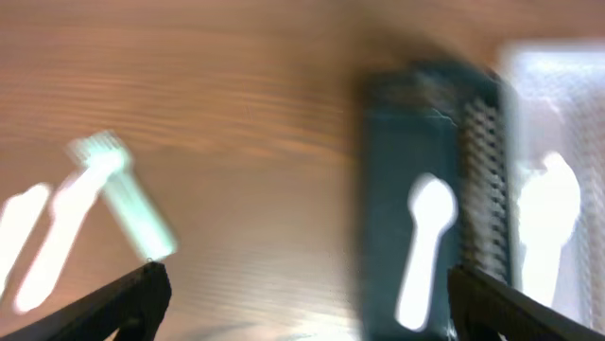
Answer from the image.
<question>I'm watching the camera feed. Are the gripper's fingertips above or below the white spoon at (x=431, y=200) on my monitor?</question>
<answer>below</answer>
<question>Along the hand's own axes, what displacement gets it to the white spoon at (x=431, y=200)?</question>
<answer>0.140 m right, then 0.106 m down, then 0.219 m forward</answer>
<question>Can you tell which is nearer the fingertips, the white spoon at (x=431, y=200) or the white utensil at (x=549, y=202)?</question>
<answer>white spoon</answer>
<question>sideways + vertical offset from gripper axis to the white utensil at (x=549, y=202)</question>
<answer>0.271 m right, then 0.107 m down</answer>
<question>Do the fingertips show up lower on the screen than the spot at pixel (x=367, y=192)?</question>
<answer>yes</answer>
